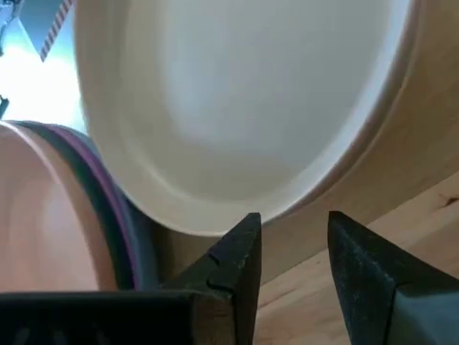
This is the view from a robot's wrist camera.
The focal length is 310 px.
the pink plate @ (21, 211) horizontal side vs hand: Left.
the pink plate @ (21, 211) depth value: 9 inches.
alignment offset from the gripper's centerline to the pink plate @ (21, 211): Left: 8 inches and down: 2 inches.
